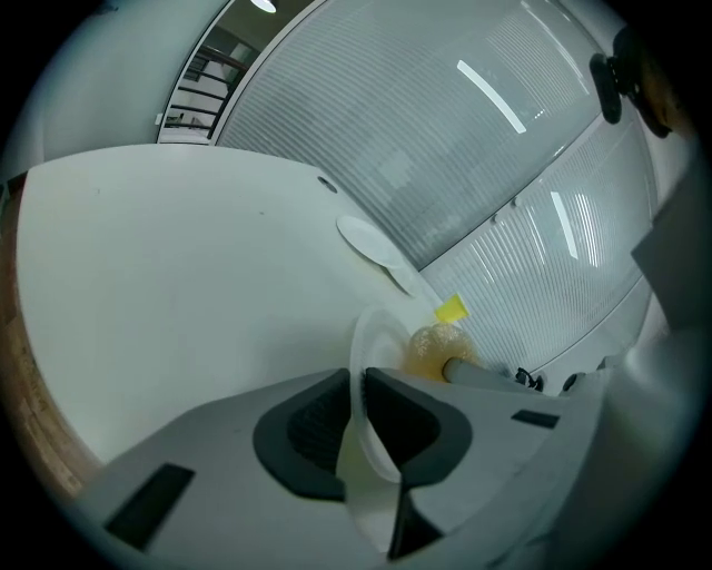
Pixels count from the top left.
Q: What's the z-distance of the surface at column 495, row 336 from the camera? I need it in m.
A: Estimated at 0.664 m.
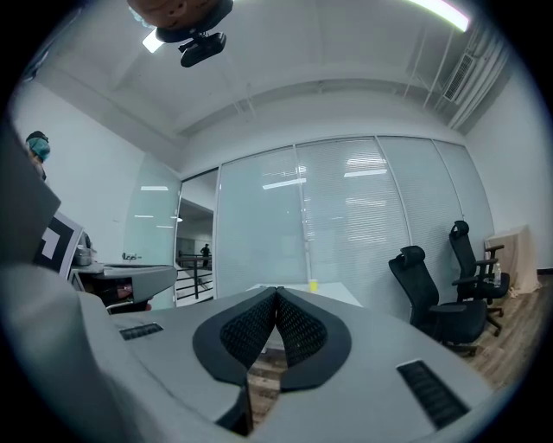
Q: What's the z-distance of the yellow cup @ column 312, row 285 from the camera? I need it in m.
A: Estimated at 0.908 m.
